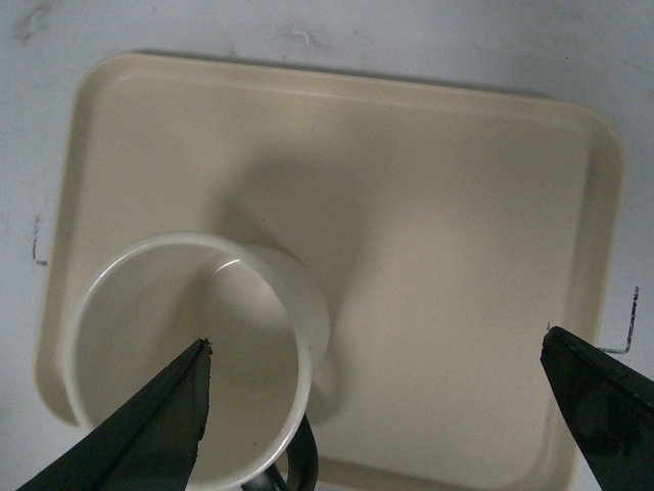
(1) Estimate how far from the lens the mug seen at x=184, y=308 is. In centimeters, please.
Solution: 24cm
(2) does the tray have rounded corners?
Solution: Yes, it does.
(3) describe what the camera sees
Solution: A white mug with a black handle sits on a beige tray on a white surface, with two dark gripper fingers reaching in from the bottom left and the right.
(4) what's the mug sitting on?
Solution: The mug is on a beige rectangular tray.
